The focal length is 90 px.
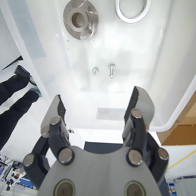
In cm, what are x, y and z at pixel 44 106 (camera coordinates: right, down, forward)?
(-78.7, 12.7, 135.3)

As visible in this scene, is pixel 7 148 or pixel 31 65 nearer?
pixel 31 65

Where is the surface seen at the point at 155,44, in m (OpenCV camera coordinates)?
(0.100, -0.095, 0.150)

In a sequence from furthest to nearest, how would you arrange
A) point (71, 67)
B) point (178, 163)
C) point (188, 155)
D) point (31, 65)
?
point (178, 163) > point (188, 155) > point (71, 67) > point (31, 65)

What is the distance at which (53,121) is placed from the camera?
0.086 meters

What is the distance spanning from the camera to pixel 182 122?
275mm

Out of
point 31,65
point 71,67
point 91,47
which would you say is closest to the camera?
point 31,65

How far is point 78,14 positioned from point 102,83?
0.135m

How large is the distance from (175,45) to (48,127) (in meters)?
0.218

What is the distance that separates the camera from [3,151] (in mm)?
3319

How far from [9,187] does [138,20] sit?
6928mm

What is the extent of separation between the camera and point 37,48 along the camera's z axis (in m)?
0.110

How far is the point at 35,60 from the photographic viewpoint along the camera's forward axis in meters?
0.107

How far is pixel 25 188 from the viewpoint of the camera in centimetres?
387.1

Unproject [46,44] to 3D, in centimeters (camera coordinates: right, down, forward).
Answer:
(-7.6, -7.7, 13.0)

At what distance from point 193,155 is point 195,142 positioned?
3.207 metres

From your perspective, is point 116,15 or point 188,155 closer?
point 116,15

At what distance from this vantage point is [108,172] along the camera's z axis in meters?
0.052

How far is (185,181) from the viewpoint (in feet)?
11.502

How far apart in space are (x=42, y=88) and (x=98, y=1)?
0.150m

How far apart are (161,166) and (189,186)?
6.233 metres

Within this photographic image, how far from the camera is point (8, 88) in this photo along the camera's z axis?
31.27 inches

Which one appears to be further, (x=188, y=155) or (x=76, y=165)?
(x=188, y=155)
